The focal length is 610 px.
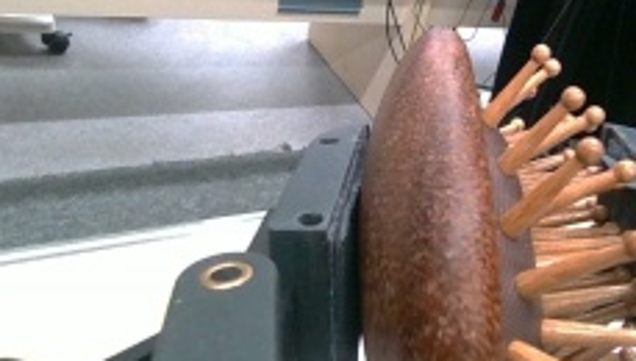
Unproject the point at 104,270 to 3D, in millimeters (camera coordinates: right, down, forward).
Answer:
(-123, 52, 386)

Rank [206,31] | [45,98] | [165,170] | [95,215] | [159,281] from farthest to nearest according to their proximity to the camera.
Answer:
1. [206,31]
2. [45,98]
3. [165,170]
4. [95,215]
5. [159,281]

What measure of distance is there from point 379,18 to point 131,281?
1.263 meters

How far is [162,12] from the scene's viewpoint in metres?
1.339

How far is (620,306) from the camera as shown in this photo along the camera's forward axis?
0.287ft

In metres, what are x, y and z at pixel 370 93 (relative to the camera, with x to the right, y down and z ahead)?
(0.158, -0.257, 1.764)

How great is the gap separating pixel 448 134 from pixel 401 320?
26 millimetres

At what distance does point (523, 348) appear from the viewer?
3.16 inches

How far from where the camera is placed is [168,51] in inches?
74.19

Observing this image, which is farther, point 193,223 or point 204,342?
point 193,223

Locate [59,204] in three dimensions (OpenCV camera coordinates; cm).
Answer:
(-51.1, 4.4, 133.0)

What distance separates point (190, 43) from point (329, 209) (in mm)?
1954

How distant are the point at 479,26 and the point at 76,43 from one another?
45.12 inches

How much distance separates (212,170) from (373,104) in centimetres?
52.6

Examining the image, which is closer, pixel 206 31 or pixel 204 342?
pixel 204 342

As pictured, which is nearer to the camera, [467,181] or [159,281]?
[467,181]

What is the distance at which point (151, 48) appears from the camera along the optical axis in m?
1.887

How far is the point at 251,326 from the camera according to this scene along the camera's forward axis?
0.223 feet

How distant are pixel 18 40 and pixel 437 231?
195.1cm

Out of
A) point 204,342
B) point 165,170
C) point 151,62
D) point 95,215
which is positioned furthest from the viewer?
point 151,62

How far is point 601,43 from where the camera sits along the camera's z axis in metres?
1.273

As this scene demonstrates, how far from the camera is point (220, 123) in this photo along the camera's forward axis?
1635 mm

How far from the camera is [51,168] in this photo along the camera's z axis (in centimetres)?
140.9
